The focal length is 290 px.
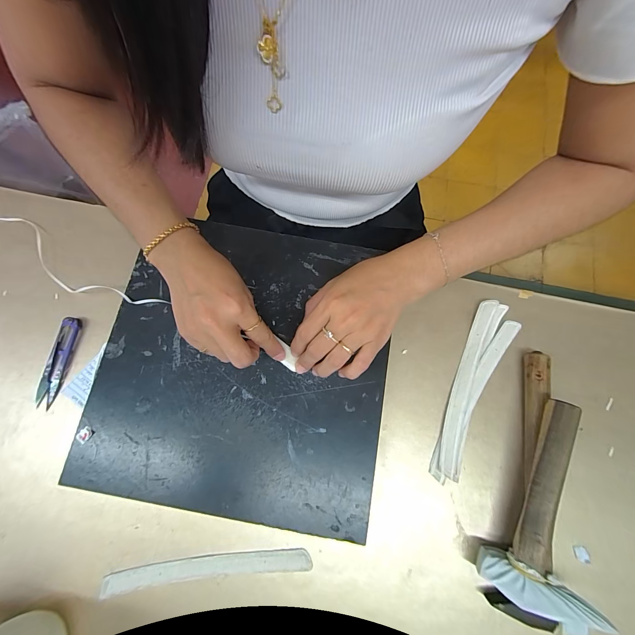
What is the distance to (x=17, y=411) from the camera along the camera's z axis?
1.053 feet

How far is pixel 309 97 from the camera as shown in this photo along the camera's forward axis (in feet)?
0.608

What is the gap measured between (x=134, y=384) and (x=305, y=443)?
18.9 cm

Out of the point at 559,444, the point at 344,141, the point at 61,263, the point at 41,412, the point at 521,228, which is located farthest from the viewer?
the point at 61,263

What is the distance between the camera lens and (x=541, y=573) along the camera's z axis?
0.864 feet

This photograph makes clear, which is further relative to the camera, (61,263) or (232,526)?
(61,263)

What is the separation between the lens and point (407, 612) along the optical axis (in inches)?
11.06

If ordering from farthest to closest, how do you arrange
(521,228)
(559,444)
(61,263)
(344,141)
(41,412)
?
(61,263) > (41,412) > (559,444) > (521,228) > (344,141)

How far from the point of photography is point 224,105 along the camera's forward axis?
196 mm

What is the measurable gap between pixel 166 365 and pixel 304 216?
229mm

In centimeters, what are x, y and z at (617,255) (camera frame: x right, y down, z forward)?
(114.2, -23.5, 111.6)

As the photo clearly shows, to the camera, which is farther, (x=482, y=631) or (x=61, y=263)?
(x=61, y=263)

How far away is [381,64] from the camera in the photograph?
0.169 metres

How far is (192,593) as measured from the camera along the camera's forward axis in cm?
28.3

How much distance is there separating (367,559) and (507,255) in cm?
32.3

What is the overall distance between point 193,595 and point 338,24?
463 millimetres

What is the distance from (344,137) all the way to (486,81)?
0.090 m

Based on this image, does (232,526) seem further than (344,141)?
Yes

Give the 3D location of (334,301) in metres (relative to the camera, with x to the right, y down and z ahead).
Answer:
(0.016, -0.014, 0.264)

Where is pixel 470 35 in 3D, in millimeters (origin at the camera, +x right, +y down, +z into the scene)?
(82, -152, 157)

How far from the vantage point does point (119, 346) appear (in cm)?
31.6

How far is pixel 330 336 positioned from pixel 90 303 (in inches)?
11.75

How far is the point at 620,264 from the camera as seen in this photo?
3.611 ft
